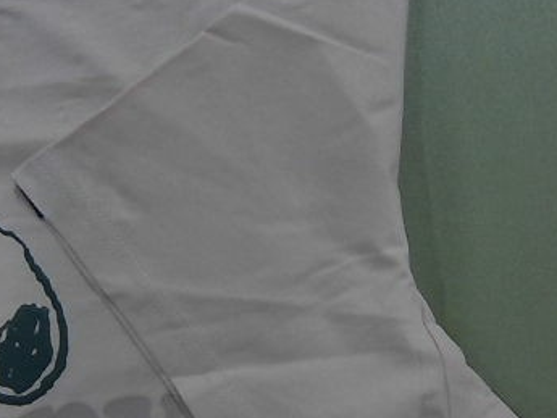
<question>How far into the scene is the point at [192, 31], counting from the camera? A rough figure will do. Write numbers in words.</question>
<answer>thirty-one centimetres</answer>
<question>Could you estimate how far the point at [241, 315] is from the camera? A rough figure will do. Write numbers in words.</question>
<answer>twenty-nine centimetres</answer>
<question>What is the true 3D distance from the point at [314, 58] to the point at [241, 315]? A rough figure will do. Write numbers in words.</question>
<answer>eleven centimetres</answer>
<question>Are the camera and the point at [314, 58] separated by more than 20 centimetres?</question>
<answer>yep</answer>
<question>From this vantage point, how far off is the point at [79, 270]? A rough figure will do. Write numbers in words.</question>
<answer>thirty centimetres</answer>
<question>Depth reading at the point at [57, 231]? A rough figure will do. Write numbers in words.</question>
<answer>thirty centimetres</answer>
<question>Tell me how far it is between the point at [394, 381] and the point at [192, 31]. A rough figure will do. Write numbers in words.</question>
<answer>sixteen centimetres</answer>
